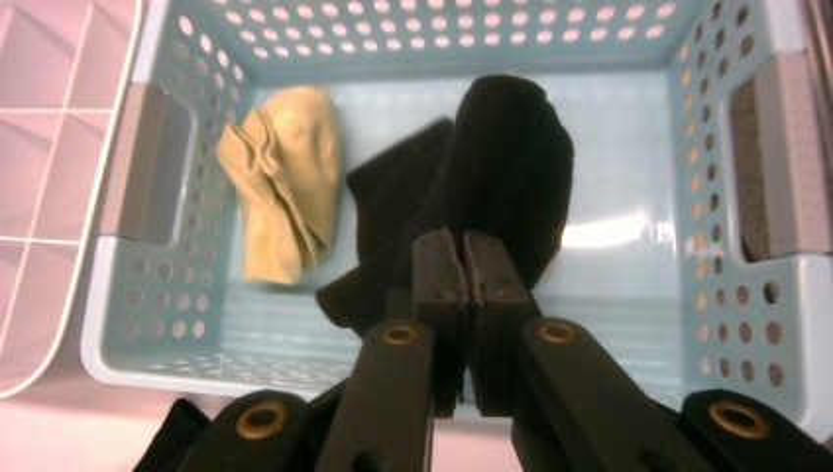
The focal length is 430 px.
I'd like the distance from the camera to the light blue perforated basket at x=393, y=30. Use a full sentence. Relative to the camera, the light blue perforated basket at x=393, y=30 sits at a depth of 9.6 inches.
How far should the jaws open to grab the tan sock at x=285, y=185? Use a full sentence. The physical width of the tan sock at x=285, y=185 comes out to 2.3 inches.
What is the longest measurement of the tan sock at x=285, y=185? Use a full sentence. The maximum extent of the tan sock at x=285, y=185 is roughly 4.0 inches.
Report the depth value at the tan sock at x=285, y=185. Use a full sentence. By my estimate, the tan sock at x=285, y=185 is 8.4 inches from the camera.
